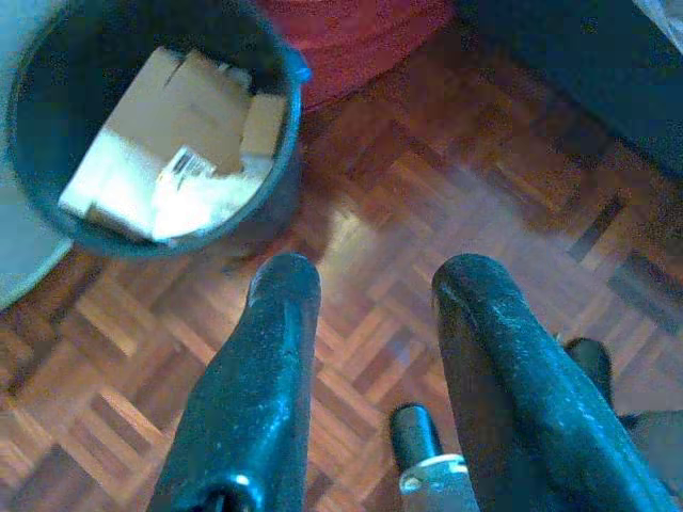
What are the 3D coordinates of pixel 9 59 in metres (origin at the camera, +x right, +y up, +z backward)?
(-0.314, 0.184, -0.396)

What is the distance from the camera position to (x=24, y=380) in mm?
641

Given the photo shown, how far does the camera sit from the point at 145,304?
2.114ft

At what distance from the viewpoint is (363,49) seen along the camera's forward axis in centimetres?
60.5

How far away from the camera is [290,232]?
0.652 metres

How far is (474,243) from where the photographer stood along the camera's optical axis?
64.0 centimetres

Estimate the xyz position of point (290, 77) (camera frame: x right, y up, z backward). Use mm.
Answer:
(-54, 176, -421)

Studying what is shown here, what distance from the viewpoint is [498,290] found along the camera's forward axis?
0.254ft

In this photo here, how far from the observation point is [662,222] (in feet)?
2.064

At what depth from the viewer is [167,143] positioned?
0.460m

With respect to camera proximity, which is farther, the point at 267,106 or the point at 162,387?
the point at 162,387

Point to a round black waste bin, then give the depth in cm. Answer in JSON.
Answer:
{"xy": [148, 117], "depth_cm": 45.9}

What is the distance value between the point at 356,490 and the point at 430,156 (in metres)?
0.497

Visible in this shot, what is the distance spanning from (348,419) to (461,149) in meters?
0.435

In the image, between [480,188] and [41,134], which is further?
[480,188]

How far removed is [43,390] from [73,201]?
37.3 centimetres

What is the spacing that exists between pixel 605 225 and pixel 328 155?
1.410ft

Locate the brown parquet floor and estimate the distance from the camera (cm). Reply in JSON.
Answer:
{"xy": [427, 193], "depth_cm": 65.3}

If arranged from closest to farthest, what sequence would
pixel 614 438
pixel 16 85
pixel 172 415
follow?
pixel 614 438
pixel 16 85
pixel 172 415
